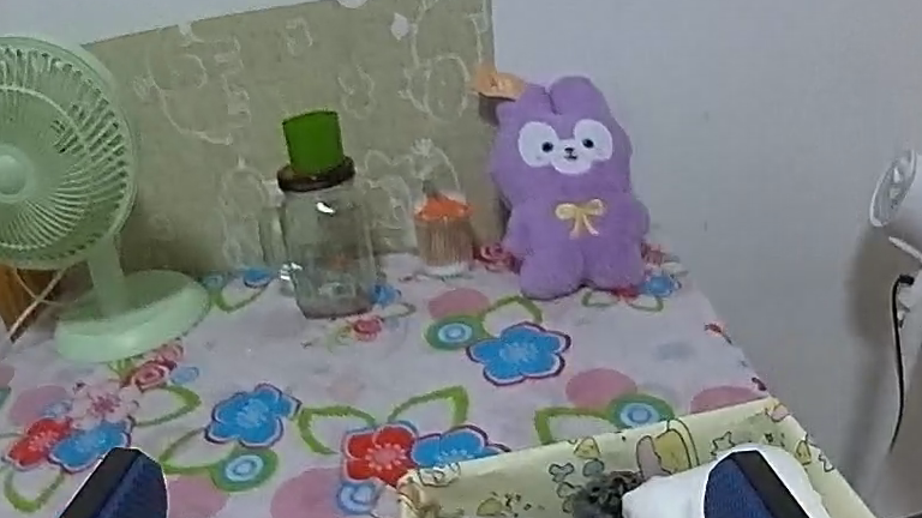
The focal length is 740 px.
In this shot, the vertical image direction of the green desk fan with respect to the white cloth at pixel <663, 510> is up.
Moving the green desk fan over to the white cloth at pixel <663, 510> requires a horizontal shift in the frame to the right.
In this picture, the plush is positioned, with respect to the green desk fan, to the right.
In terms of distance from the viewer, the white cloth at pixel <663, 510> is, compared with the plush, closer.
Against the green desk fan, in depth from the camera, the white cloth at pixel <663, 510> is closer.
The way the white cloth at pixel <663, 510> must go, vertically in the frame, to land at the plush is up.
